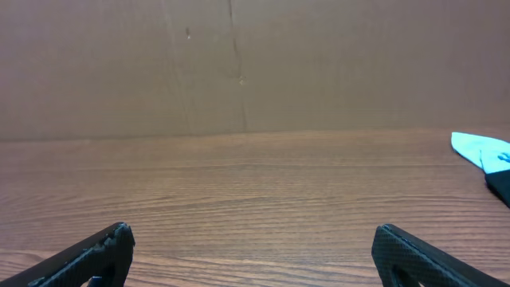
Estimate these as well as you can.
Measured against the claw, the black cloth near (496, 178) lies right.
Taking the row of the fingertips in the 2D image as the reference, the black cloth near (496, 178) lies above it.
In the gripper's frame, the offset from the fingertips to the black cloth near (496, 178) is 35.1 cm to the right, 13.0 cm down and 24.6 cm forward.
